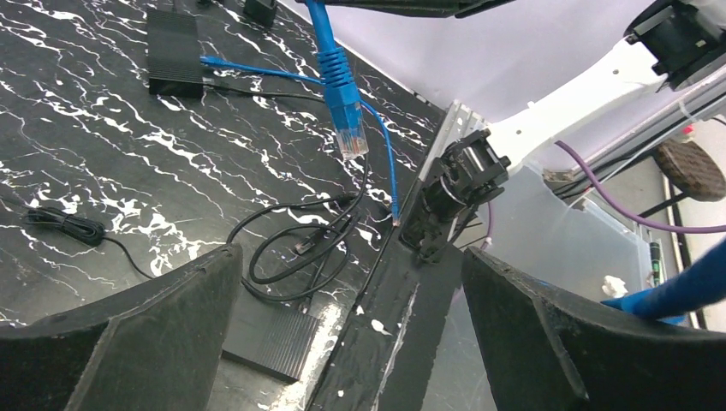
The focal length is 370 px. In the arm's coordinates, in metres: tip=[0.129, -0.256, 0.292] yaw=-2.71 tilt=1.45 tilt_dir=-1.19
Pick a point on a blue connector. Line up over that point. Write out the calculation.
Blue connector: pixel (341, 94)
Going straight down, the gripper lands at: (238, 363)
Gap right in the picture: about -0.019 m (measured in the arm's xy plane; from this camera angle, the point appears right of the landing spot)
Gap up in the picture: about 0.050 m
Picture right, in the arm's axes = (cos(yaw), sin(yaw)) = (cos(-2.71), sin(-2.71)) = (-0.908, -0.418)
Picture up, in the arm's axes = (-sin(yaw), cos(yaw)) = (0.418, -0.908)
Move = gap right * picture right + gap up * picture up = -0.019 * (-0.908, -0.418) + 0.050 * (0.418, -0.908) = (0.038, -0.037) m
Target = tip + move = (0.129, -0.256) + (0.038, -0.037) = (0.167, -0.293) m
Distance to move = sqrt(0.038^2 + (-0.037)^2) = 0.053 m
Lined up already (within 0.02 m)? 0.053 >= 0.02, so no
